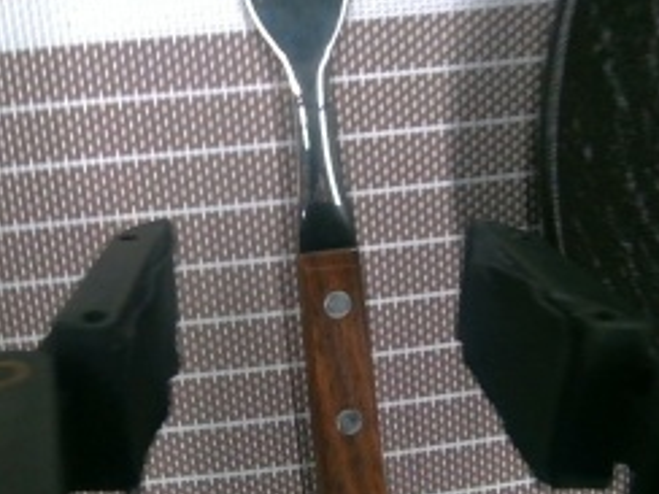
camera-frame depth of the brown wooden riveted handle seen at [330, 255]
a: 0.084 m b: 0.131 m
b
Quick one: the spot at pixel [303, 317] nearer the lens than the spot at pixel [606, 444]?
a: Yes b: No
b
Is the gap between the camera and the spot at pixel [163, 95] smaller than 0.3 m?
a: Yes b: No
a
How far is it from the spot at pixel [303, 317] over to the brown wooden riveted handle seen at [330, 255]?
0.015 m
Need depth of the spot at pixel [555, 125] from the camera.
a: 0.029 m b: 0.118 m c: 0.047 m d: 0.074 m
b
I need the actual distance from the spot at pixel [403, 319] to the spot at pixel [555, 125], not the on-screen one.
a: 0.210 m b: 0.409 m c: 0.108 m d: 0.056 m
d
